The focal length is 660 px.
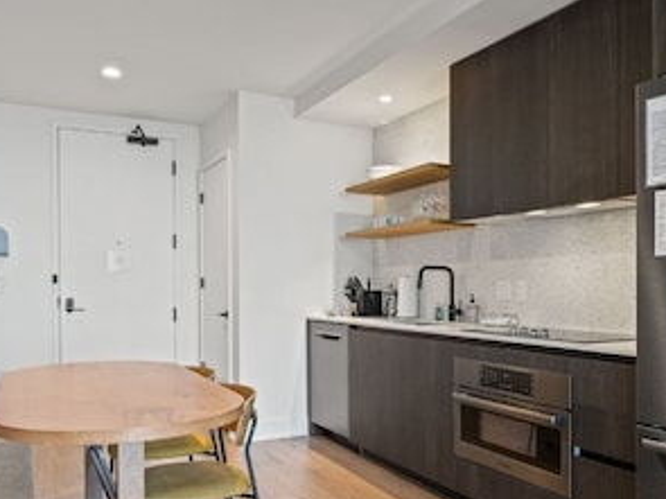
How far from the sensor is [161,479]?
2340mm

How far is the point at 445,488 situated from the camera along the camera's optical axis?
3362 millimetres

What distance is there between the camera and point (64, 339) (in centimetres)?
550

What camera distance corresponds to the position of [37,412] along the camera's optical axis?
2.00m

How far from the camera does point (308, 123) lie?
16.7ft

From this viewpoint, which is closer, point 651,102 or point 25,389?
point 651,102

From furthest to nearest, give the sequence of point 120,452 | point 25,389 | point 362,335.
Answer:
point 362,335
point 25,389
point 120,452

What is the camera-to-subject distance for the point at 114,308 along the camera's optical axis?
224 inches

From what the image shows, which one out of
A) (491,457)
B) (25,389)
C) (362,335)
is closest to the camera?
(25,389)

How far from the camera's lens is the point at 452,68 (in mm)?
3832

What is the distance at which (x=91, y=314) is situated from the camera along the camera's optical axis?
18.4 ft

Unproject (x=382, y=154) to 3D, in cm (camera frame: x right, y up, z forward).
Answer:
(40, 74, 522)

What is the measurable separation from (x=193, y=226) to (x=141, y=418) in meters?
4.25

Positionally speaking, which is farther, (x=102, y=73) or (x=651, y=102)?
(x=102, y=73)

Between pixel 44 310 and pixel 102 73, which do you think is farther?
pixel 44 310

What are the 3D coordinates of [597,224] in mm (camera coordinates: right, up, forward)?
(1314, 119, 3196)

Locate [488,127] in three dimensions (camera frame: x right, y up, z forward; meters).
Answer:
(0.83, 0.64, 3.46)

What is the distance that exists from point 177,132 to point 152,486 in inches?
167

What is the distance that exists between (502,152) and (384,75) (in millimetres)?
1015

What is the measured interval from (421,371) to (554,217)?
1094 millimetres

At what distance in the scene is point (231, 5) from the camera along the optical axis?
3.47m

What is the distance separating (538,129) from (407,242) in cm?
189

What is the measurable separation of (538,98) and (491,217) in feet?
2.21
